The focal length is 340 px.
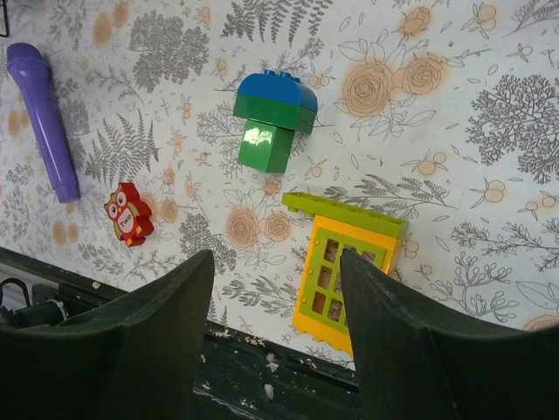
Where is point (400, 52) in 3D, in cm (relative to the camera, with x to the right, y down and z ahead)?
(9.0, -12.1, 25.5)

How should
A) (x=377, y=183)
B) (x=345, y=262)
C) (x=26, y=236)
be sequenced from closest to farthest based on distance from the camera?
(x=345, y=262)
(x=377, y=183)
(x=26, y=236)

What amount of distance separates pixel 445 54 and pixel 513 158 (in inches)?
3.39

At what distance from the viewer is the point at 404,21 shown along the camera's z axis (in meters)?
0.251

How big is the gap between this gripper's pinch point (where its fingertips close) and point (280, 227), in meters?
0.172

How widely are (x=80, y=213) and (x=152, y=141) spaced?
0.187 m

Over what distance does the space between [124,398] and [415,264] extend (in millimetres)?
236

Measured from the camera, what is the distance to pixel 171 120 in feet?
1.257

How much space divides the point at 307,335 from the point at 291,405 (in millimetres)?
79

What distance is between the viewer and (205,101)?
1.167 feet

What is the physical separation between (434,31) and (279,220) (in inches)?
7.56

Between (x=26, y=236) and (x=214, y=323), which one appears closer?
(x=214, y=323)

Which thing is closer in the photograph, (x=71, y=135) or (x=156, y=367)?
(x=156, y=367)

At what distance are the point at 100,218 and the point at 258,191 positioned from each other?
265 millimetres

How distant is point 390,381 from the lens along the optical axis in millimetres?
83

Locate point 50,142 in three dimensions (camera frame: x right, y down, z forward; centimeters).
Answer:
(-31.9, -9.9, 47.1)

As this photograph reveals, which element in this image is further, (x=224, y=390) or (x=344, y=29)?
(x=224, y=390)

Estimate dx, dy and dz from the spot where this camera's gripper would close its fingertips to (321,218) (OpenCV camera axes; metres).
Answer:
(0.034, -0.016, 0.115)

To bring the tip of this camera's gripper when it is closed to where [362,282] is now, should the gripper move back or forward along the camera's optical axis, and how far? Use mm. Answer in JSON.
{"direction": "back", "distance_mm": 38}

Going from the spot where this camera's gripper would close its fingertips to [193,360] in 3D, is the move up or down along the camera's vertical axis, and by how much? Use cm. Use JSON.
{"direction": "down", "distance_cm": 3.0}

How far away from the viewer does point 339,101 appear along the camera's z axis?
0.926ft

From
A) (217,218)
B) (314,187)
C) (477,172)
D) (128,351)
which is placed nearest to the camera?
(128,351)

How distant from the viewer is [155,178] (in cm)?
40.4

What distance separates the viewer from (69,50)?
47.6 cm

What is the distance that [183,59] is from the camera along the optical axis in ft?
1.203

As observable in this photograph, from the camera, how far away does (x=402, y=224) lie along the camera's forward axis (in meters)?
0.241

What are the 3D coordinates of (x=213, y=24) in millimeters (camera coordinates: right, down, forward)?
(-67, -190, 343)
